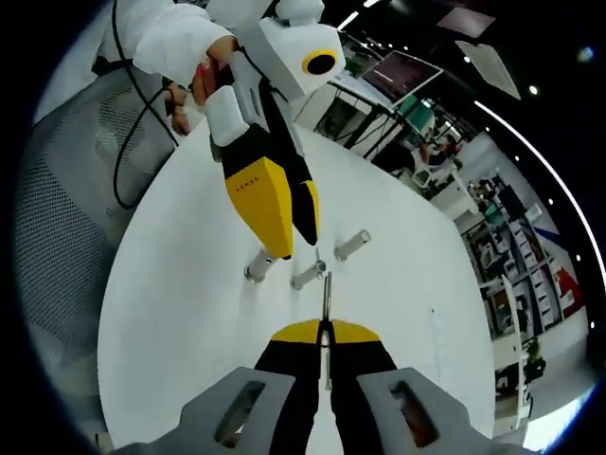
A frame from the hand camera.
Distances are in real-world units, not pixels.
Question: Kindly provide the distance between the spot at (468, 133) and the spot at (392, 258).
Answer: 630.4 centimetres.

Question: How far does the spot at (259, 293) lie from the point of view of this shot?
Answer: 22.5 centimetres.

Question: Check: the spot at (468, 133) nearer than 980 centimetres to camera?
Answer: Yes.

